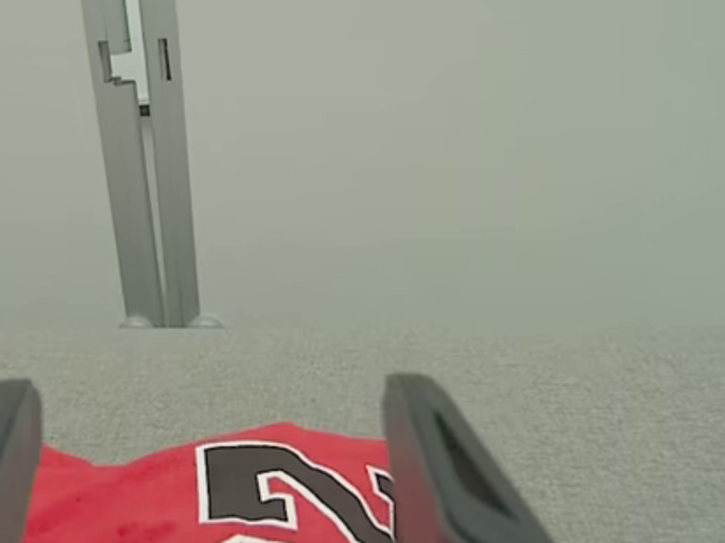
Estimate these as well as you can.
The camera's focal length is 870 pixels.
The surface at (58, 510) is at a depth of 263 mm.
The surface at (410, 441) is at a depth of 101 mm.
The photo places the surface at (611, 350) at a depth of 495 mm.
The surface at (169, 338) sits 501 mm from the camera.
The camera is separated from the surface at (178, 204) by 810 mm.
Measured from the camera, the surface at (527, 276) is 837 mm away.
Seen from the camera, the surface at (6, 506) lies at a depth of 85 mm.
